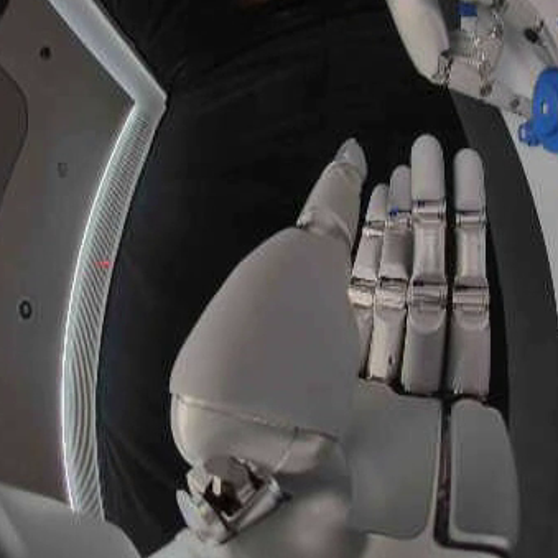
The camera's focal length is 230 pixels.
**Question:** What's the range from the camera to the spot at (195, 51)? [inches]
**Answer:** Maybe 60.2 in.

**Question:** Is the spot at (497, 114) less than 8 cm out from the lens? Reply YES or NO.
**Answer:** NO

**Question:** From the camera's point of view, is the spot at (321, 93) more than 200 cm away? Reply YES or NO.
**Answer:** NO

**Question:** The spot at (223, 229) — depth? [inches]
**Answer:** The camera is 38.5 in from the spot at (223, 229).

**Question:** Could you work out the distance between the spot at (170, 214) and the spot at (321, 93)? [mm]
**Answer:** ~947 mm

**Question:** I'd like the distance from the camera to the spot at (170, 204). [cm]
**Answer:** It's about 121.0 cm away.

